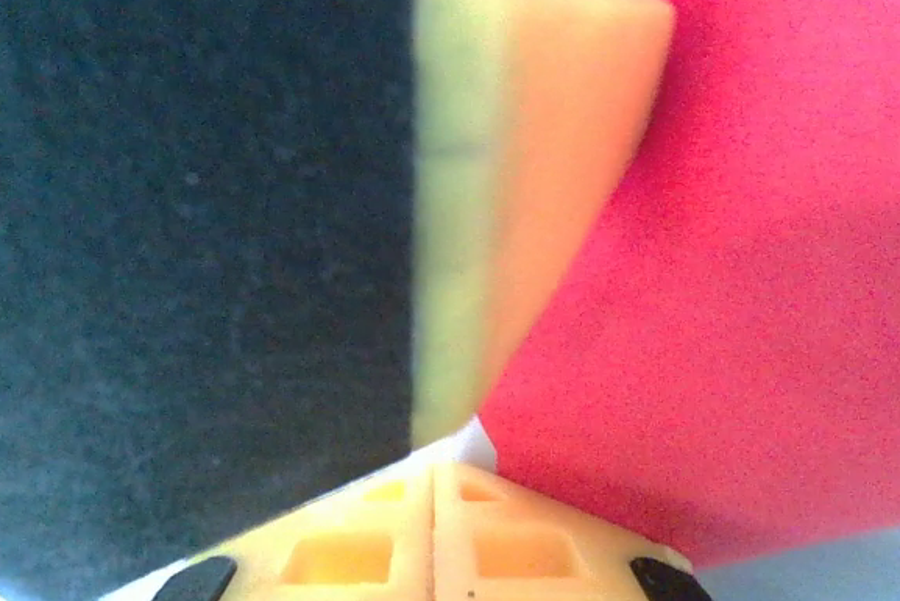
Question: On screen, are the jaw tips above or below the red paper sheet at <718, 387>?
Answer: Below.

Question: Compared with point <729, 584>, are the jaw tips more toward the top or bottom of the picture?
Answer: Top.

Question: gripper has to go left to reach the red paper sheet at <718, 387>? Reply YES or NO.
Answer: NO.

